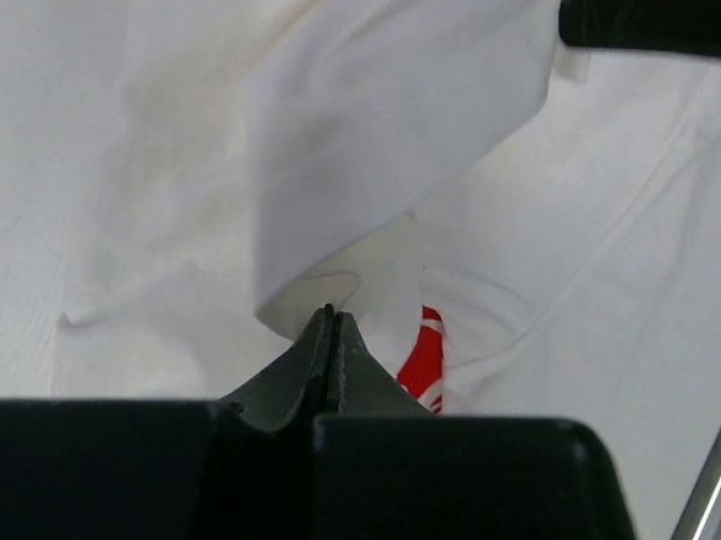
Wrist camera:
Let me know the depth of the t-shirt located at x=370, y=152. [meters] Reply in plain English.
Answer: From where the picture was taken, the t-shirt located at x=370, y=152 is about 0.186 meters away.
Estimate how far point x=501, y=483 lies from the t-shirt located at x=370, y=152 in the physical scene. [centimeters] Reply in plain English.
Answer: The distance separating the t-shirt located at x=370, y=152 and point x=501, y=483 is roughly 16.7 centimeters.
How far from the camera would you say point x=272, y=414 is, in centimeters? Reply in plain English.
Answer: Point x=272, y=414 has a depth from the camera of 7.2 centimeters.
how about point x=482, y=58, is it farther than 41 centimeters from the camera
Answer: no
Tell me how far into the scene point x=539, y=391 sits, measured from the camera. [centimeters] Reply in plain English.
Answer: The distance from the camera to point x=539, y=391 is 23.3 centimeters.
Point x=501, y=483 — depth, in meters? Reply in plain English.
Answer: Point x=501, y=483 has a depth from the camera of 0.031 meters.
